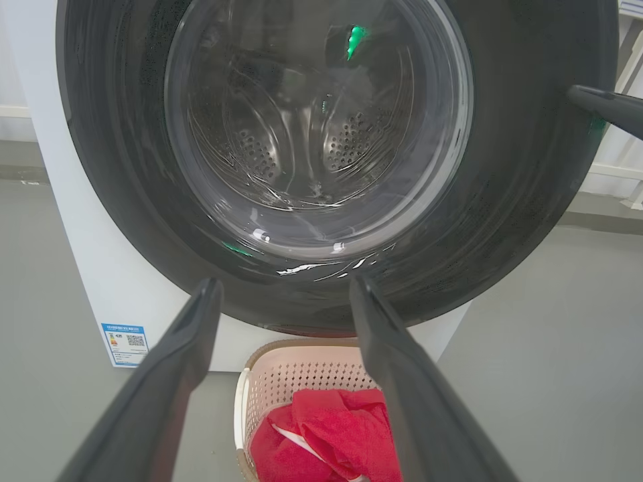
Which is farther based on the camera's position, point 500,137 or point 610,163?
point 610,163

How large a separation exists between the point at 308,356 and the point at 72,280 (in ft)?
1.90

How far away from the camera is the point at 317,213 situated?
1.410 ft

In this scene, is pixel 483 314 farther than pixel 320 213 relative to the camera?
Yes

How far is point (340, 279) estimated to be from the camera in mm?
415

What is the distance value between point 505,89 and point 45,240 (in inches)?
39.36

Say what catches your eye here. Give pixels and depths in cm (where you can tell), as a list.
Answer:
- door (125, 167): 31.8 cm
- bulging glass window (319, 128)

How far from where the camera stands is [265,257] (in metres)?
0.41

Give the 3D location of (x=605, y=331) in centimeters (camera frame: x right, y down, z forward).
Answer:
(68.5, 22.0, 83.6)

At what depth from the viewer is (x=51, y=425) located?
45.0 centimetres

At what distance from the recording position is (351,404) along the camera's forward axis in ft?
1.58

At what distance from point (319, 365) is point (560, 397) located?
484 mm

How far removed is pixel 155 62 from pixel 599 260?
1.39 m

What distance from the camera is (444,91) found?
1.138ft

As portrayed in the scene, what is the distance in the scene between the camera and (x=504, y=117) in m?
0.33

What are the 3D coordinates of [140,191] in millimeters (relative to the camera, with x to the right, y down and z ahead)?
(-197, -54, 334)

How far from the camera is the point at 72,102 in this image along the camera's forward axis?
260 mm
